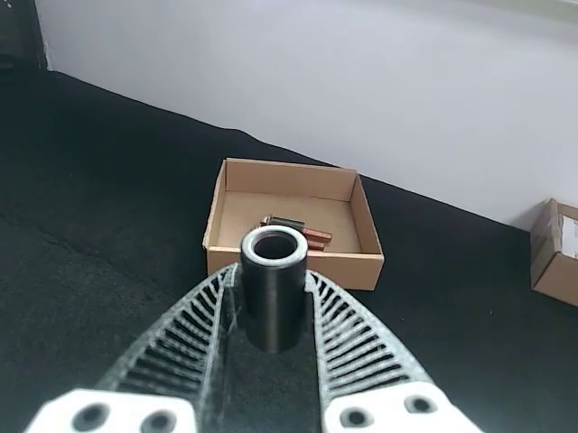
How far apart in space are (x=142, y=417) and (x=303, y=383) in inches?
9.85

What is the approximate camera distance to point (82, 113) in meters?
0.604

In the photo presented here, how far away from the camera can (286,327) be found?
0.403 ft

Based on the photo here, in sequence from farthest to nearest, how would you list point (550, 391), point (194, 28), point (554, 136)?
point (194, 28), point (554, 136), point (550, 391)

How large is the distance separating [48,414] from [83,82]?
0.736 m

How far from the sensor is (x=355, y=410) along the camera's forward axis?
77 millimetres

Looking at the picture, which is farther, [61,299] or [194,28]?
[194,28]

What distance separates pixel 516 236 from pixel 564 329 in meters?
0.136

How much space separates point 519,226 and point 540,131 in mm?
119

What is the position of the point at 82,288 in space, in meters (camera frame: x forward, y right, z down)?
(0.341, -0.167, 0.065)

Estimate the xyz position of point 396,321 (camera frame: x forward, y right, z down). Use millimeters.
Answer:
(358, 98, 97)

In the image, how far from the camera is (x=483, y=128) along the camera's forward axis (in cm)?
45.7

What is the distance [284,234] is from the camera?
124 mm

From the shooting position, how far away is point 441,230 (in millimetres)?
476

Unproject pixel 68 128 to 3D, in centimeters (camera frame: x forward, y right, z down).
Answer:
(55.9, -29.3, -11.1)

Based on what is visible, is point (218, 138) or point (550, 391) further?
point (218, 138)

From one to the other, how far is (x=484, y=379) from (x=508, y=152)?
257 millimetres

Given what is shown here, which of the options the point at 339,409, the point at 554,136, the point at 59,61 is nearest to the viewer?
the point at 339,409

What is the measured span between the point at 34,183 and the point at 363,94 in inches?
15.11

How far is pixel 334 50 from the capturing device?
47.5cm

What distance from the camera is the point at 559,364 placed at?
34.0cm

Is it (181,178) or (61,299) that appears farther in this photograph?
(181,178)

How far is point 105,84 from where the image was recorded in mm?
634
